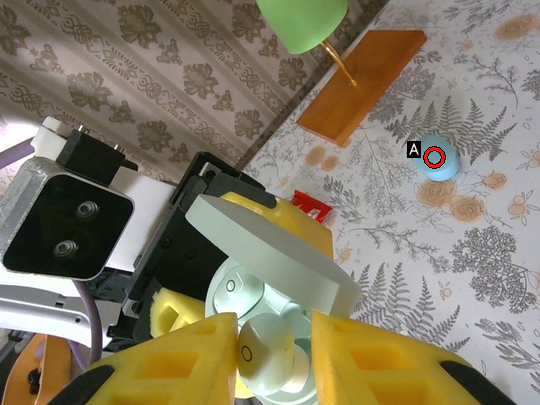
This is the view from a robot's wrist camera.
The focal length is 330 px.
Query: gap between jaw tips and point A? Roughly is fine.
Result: 34 centimeters.
